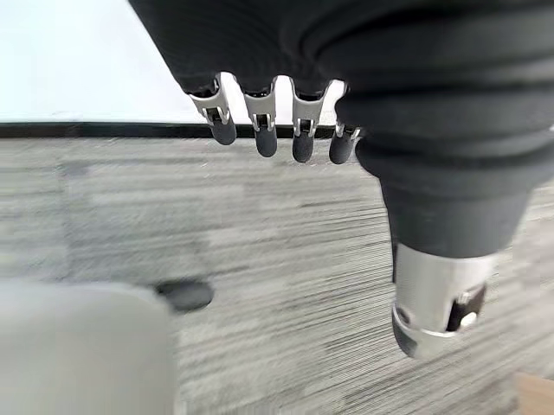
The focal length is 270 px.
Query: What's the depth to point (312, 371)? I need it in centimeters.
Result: approx. 55.8 cm
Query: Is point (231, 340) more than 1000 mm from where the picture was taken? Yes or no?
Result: no
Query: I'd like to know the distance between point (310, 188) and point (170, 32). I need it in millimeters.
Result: approx. 586 mm
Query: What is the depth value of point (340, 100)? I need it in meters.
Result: approx. 0.063 m
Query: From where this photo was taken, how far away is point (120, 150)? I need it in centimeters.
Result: approx. 52.2 cm
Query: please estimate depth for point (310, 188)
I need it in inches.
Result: approx. 25.3 in
